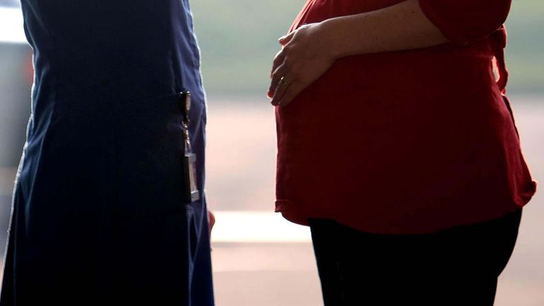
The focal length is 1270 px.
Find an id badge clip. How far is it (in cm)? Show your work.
Location: (188, 154)
Edges: (185, 91), (190, 202)
Size in pixels = sqrt((190 - 185)**2 + (202 - 91)**2) = 111 px
Real size ~ 16.5 cm
Distance = focal length * real size / size in pixels = 1270 * 16.5 / 111 = 188.8 cm
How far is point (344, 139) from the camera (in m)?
2.003
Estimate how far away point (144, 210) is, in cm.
187.1
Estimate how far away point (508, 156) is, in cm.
201.0
